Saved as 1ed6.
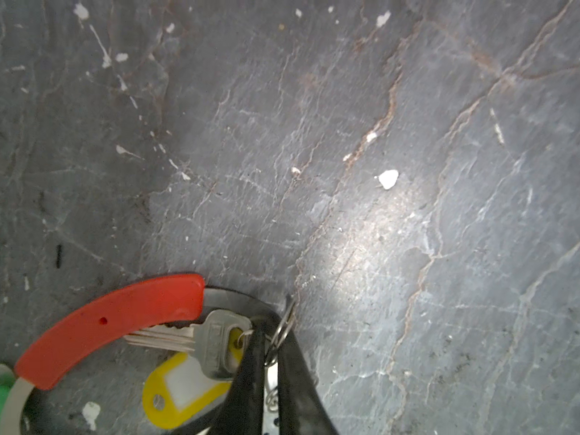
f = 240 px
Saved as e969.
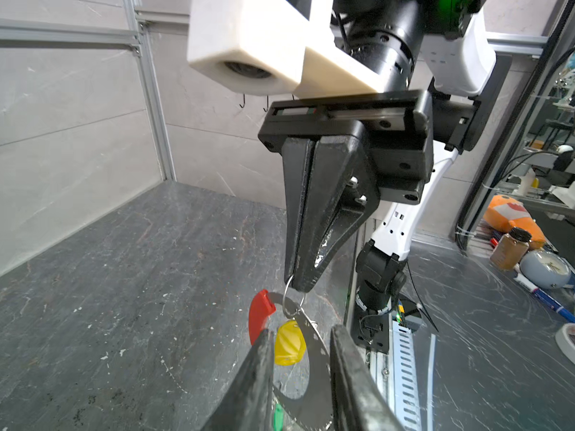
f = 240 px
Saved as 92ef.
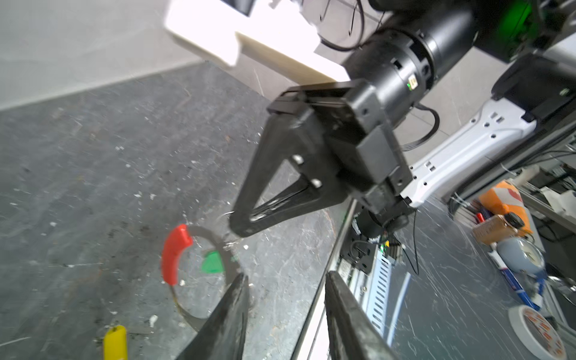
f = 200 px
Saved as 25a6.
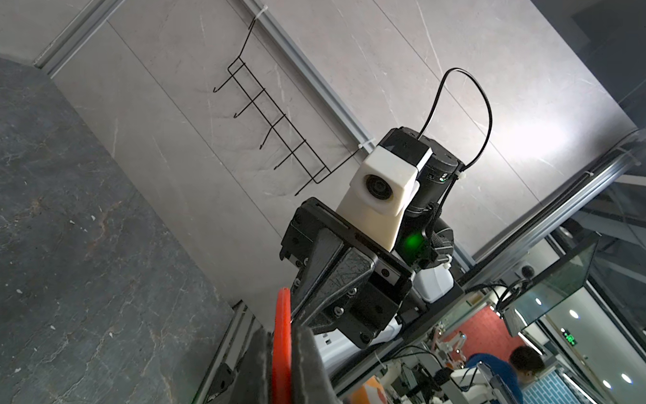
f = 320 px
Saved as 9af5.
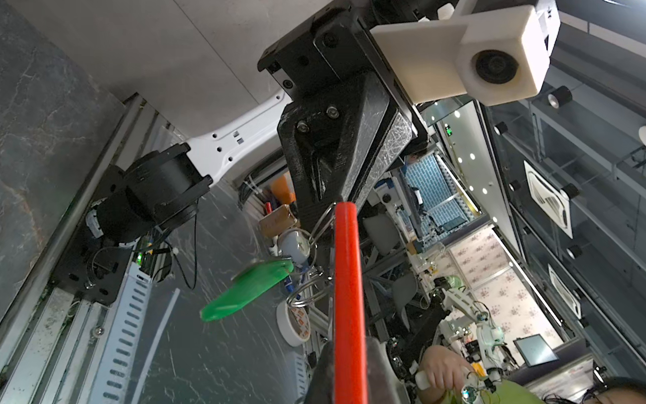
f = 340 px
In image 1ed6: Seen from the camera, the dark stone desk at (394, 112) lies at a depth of 9.6 cm.
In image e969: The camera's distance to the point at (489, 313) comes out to 50.7 cm.
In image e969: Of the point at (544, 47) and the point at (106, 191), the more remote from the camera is the point at (106, 191).
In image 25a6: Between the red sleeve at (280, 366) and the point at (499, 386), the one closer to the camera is the red sleeve at (280, 366).
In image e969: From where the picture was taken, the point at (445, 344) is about 45.4 cm away.
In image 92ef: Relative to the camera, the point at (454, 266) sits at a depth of 50.4 cm.
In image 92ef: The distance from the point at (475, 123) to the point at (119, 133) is 69.0 cm.
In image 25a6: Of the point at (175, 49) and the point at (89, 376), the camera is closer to the point at (89, 376).
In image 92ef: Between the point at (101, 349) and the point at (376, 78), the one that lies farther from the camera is the point at (101, 349).
